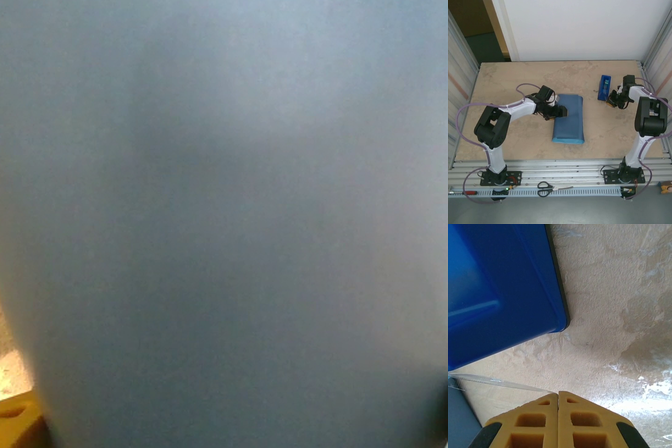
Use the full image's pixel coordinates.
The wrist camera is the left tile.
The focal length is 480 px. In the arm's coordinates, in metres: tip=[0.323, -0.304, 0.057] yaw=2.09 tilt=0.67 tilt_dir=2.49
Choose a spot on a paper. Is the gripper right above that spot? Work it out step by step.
Paper: pixel (258, 184)
Going straight down, the gripper lands at: (256, 403)
Gap right in the image: about -0.013 m
Gap up in the image: about 0.046 m
Image right, in the arm's axes = (cos(yaw), sin(yaw)) = (cos(2.09), sin(2.09)) = (-0.496, 0.868)
Image up, in the arm's axes = (-sin(yaw), cos(yaw)) = (-0.868, -0.496)
Move = gap right * image right + gap up * image up = -0.013 * (-0.496, 0.868) + 0.046 * (-0.868, -0.496) = (-0.033, -0.034) m
Goal = tip + move = (0.323, -0.304) + (-0.033, -0.034) = (0.290, -0.338) m
Length of the move = sqrt((-0.033)^2 + (-0.034)^2) = 0.047 m
Lined up (within 0.02 m)? 0.047 >= 0.02, so no
